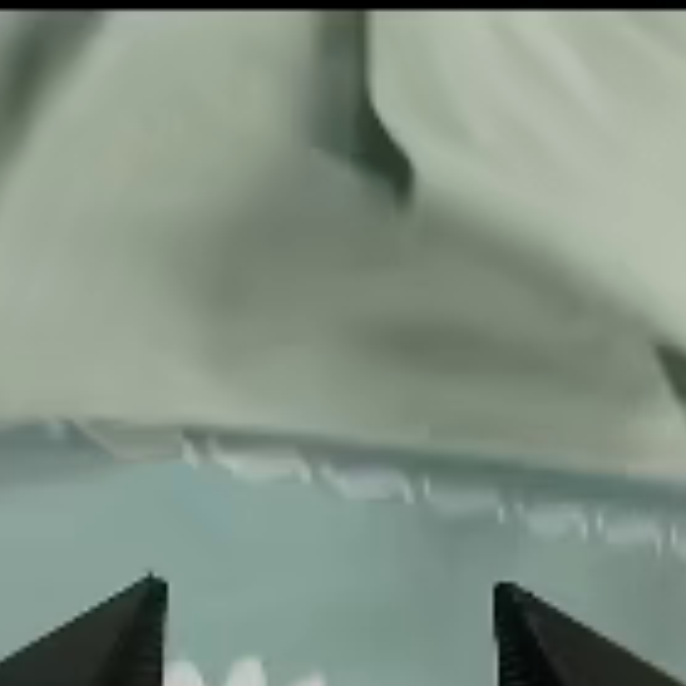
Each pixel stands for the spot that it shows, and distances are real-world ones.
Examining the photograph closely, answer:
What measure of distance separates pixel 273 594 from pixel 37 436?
77 millimetres

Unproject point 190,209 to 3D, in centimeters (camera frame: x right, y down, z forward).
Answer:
(-3.7, -3.2, 29.2)

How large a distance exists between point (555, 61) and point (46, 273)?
16.2 cm

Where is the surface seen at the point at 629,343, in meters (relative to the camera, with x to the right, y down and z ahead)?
(0.089, 0.000, 0.370)

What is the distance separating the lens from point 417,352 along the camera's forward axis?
1.078 ft

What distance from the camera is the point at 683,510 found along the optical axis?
15.28 inches

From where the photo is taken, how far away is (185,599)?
0.295 meters

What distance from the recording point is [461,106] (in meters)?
0.332

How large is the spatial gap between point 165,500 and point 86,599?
3.0 centimetres

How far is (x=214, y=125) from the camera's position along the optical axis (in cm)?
29.4

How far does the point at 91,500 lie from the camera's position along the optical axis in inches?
11.08

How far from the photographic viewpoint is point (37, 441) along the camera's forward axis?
27.4 cm

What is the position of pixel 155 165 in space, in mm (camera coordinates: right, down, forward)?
(-45, -42, 287)

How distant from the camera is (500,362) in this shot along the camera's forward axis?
344mm

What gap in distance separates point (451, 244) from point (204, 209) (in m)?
0.075

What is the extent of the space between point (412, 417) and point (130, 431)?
0.083m

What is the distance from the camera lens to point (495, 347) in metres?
0.343

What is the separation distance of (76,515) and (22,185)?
77 millimetres
